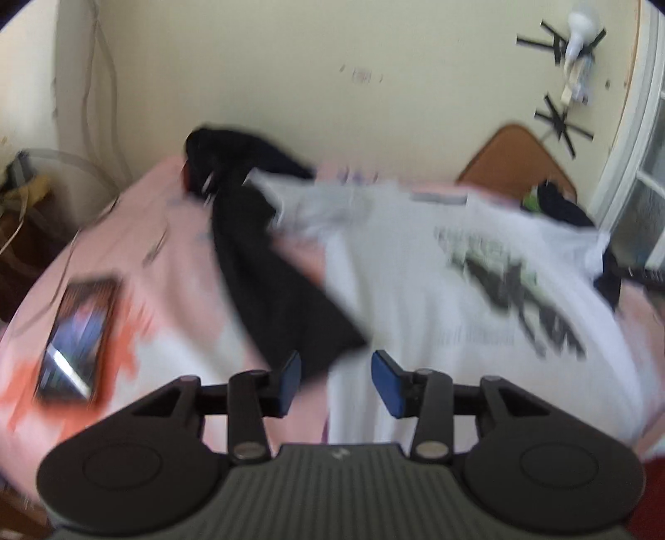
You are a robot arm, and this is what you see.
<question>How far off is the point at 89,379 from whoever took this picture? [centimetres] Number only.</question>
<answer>19.4</answer>
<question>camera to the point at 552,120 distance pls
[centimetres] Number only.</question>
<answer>55.4</answer>
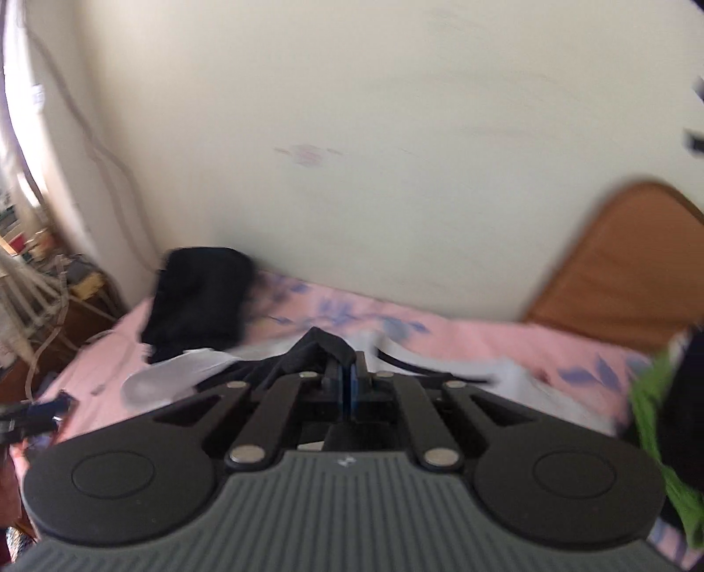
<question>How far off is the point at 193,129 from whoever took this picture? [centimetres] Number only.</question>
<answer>40.0</answer>
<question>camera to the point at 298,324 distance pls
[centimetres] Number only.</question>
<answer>37.6</answer>
